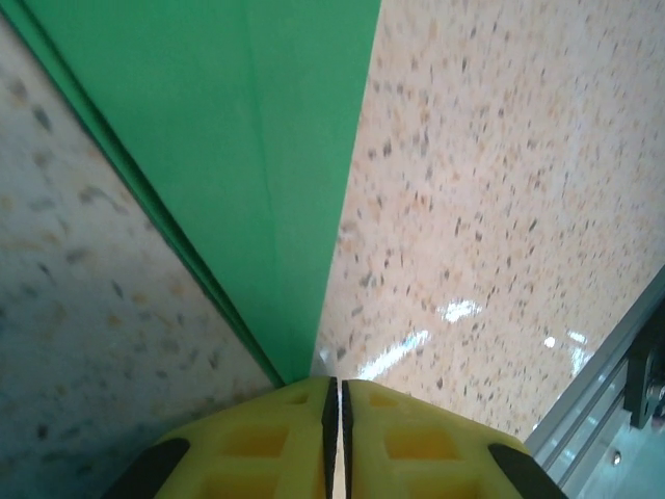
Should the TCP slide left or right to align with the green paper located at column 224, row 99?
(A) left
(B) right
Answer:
A
